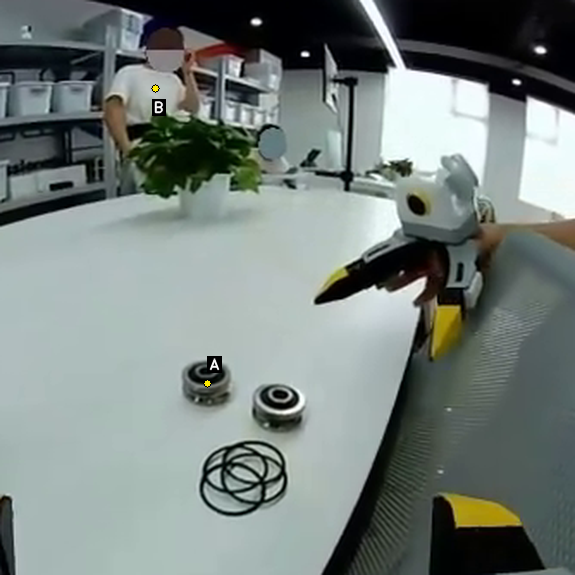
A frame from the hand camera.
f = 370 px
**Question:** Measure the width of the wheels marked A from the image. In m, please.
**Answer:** 0.038 metres

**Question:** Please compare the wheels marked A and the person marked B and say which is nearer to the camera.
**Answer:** The wheels

